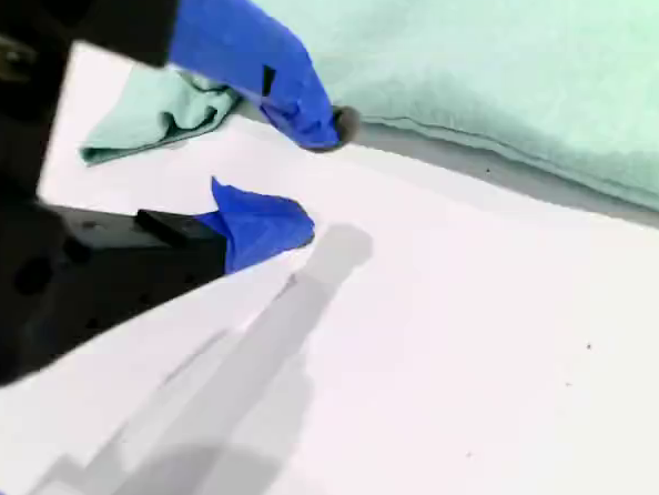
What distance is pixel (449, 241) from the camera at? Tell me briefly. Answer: Pixel (449, 241) is at a depth of 140 millimeters.
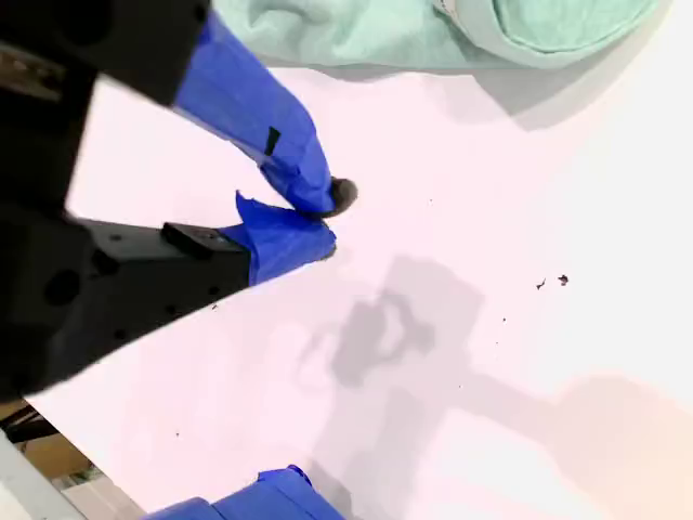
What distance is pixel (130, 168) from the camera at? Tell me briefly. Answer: Pixel (130, 168) is at a depth of 283 millimeters.
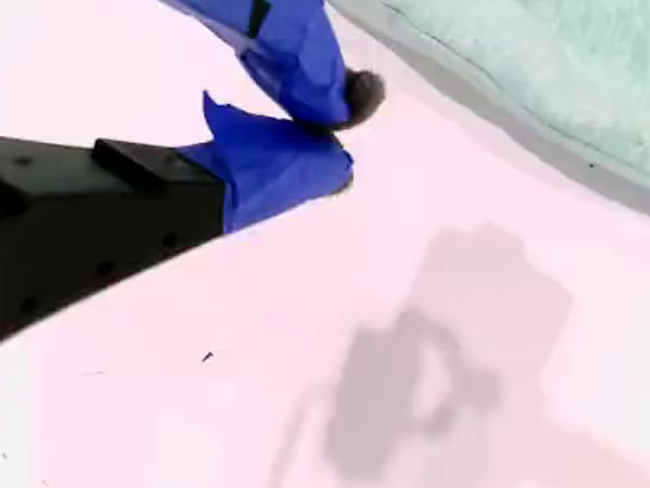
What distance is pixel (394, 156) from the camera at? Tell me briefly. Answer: Pixel (394, 156) is at a depth of 188 millimeters.
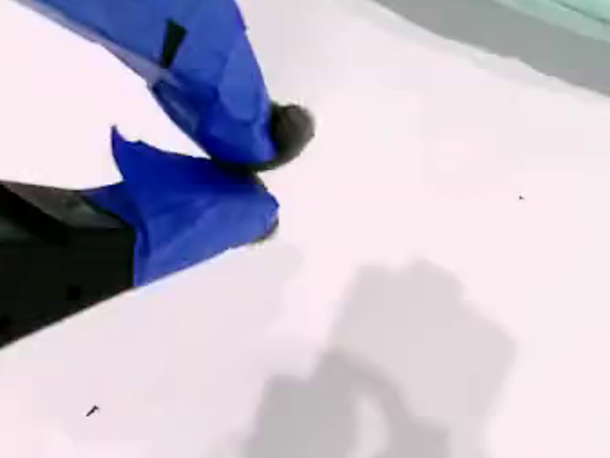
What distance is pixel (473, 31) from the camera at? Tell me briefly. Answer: Pixel (473, 31) is at a depth of 169 millimeters.
